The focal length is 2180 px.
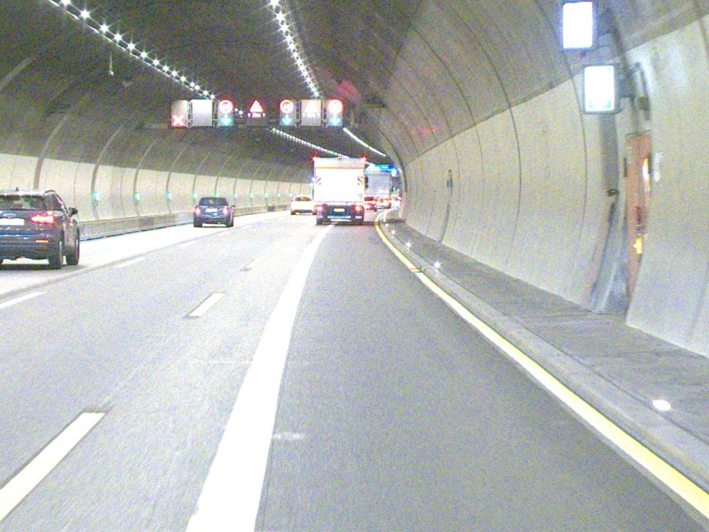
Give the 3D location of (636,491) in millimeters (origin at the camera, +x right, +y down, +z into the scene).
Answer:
(1480, 1169, 11456)

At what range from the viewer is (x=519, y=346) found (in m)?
22.9

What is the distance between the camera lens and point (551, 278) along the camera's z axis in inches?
1356

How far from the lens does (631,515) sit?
34.9ft

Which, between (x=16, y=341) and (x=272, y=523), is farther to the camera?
(x=16, y=341)

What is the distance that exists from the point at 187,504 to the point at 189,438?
268cm

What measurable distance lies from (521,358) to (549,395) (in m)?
3.63

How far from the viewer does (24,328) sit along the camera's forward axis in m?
22.8

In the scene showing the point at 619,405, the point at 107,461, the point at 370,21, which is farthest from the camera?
the point at 370,21

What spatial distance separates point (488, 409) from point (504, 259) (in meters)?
28.9

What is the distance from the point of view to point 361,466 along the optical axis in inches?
481

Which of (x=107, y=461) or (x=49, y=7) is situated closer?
(x=107, y=461)

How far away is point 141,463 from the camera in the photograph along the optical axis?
12.1 metres

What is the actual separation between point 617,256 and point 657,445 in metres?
13.3

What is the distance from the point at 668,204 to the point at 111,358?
7100mm

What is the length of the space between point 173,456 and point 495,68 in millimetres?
30726

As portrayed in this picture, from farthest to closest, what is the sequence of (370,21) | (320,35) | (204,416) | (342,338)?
(320,35) > (370,21) > (342,338) > (204,416)

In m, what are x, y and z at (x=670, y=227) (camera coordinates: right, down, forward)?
(3.38, -0.42, 23.37)

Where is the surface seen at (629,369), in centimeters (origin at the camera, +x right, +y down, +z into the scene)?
(237, 88, 1879)

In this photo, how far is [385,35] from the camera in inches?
2477

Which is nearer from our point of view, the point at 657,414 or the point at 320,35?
the point at 657,414

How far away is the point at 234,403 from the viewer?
619 inches

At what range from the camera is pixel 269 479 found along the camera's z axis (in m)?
11.5
